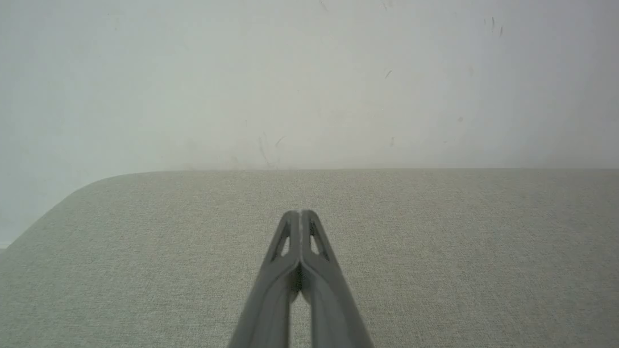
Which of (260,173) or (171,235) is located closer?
(171,235)

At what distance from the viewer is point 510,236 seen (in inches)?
11.29

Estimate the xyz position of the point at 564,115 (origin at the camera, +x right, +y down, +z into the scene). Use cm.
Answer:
(50.8, -11.7, 54.3)

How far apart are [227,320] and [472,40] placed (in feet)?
1.793

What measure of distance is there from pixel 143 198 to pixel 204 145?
219 mm

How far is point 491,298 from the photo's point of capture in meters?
0.223

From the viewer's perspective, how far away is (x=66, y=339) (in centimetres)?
20.7

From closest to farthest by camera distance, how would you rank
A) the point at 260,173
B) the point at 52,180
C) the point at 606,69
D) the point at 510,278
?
1. the point at 510,278
2. the point at 260,173
3. the point at 606,69
4. the point at 52,180

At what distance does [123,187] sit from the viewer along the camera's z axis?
418mm

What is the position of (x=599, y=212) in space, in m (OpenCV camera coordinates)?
(0.354, 0.047, 0.326)

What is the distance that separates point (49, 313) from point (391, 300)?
289 mm

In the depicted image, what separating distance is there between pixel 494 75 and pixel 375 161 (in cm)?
26.6

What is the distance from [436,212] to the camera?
1.065 ft

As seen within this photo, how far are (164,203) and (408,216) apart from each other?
0.308 meters

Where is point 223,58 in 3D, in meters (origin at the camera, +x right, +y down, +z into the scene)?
(-0.151, -0.202, 0.490)

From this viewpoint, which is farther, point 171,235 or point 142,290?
point 171,235

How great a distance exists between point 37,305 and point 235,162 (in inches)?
15.81

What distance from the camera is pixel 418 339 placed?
19.7 centimetres

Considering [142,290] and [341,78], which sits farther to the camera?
[341,78]

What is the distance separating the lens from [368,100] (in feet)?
1.741

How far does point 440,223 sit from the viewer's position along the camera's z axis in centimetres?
30.8

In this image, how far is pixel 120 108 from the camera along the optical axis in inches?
21.17

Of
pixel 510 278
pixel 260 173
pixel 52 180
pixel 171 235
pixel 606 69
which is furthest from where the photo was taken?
pixel 52 180
